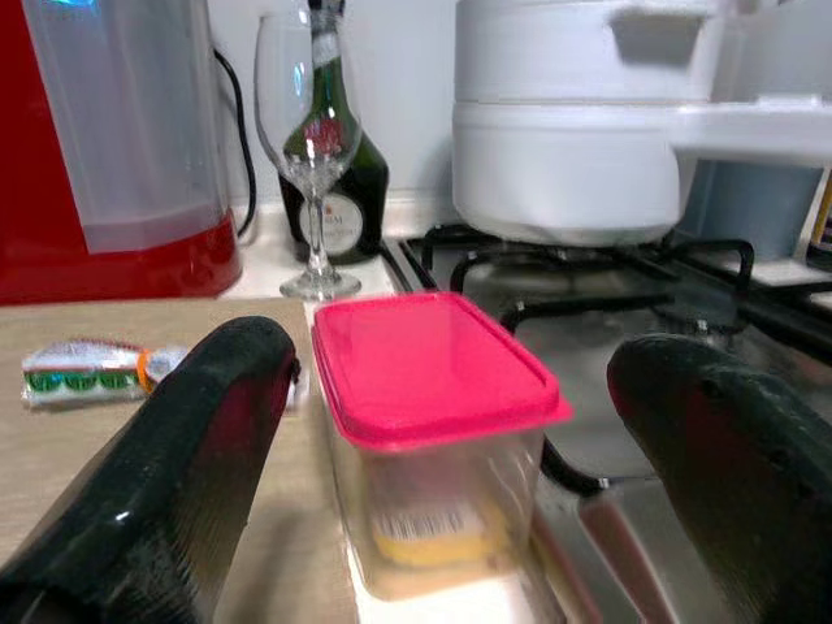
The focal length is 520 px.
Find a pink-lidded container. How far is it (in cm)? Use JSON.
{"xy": [443, 403], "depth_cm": 13.8}
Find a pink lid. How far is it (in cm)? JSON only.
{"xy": [420, 371], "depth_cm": 15.4}
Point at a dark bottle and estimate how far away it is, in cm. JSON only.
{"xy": [354, 204], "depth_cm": 45.2}
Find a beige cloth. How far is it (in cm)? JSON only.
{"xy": [290, 572], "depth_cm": 16.1}
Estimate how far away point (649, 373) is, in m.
0.09
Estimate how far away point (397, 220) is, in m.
0.57
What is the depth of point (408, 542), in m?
0.15
